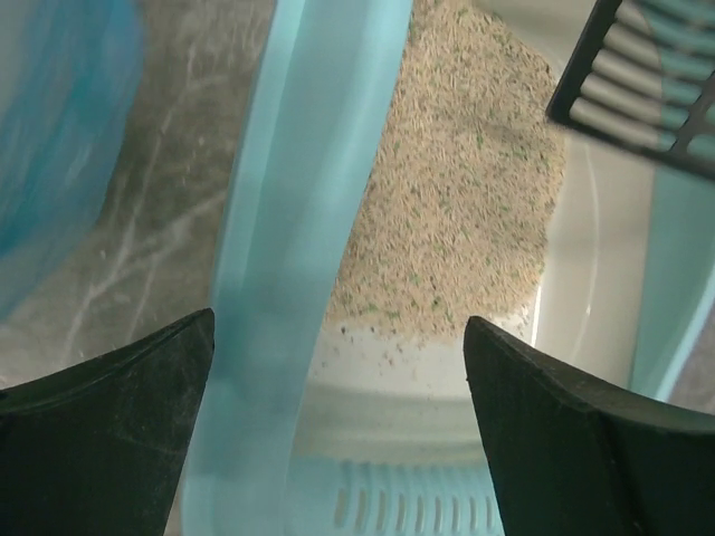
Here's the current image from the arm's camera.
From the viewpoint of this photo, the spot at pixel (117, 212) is 268 millimetres away.
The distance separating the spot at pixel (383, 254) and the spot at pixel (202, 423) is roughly 184 millimetres.
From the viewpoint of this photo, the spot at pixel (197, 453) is 203 millimetres away.
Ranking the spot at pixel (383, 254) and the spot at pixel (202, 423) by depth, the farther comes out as the spot at pixel (383, 254).
